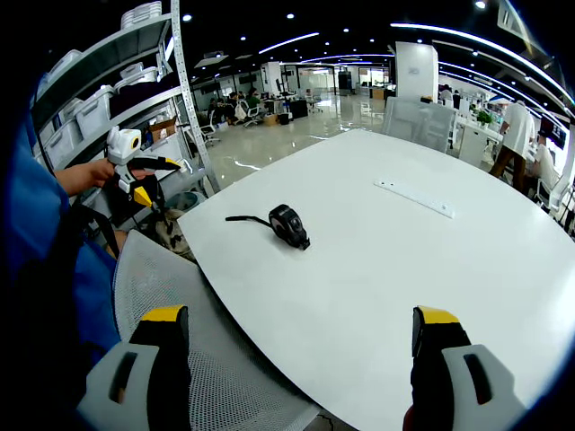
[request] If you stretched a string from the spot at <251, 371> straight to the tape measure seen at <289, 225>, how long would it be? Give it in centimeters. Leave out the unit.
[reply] 30.4
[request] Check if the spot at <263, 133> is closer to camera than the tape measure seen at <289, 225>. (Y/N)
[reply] N
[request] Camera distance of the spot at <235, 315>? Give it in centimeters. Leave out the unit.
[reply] 33.0
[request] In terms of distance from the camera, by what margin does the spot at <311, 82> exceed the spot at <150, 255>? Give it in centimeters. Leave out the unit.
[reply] 511.7
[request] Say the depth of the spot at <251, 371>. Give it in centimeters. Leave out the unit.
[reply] 23.9
